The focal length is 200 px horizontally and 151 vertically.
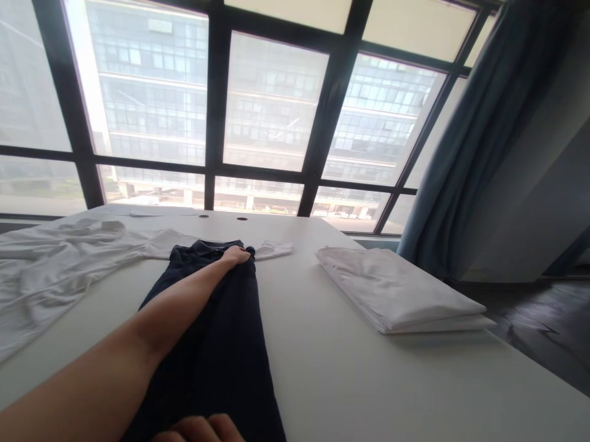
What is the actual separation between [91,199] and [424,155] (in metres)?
2.739

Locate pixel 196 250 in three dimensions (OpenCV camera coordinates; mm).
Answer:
(-303, 119, 565)

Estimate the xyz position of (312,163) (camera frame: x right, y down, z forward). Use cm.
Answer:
(12.7, -59.1, 155.4)

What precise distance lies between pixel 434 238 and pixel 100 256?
230.9cm

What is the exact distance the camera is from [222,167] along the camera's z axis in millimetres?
1468

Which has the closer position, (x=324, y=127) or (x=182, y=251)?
(x=182, y=251)

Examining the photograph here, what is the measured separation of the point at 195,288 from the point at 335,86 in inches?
73.49

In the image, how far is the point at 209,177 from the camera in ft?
4.798

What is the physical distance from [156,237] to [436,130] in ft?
7.728

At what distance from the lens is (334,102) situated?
146.6cm

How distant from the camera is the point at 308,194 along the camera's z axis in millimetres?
1643

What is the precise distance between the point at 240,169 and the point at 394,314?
150.3 centimetres

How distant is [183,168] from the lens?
4.519 ft

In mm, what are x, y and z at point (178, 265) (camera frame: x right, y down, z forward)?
(-289, 146, 453)

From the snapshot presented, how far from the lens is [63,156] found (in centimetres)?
112.4

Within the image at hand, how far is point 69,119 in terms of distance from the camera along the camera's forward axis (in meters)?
1.021

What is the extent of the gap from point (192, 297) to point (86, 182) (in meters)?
1.635

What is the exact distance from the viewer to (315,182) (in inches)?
63.36

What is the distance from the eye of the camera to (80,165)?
44.97 inches
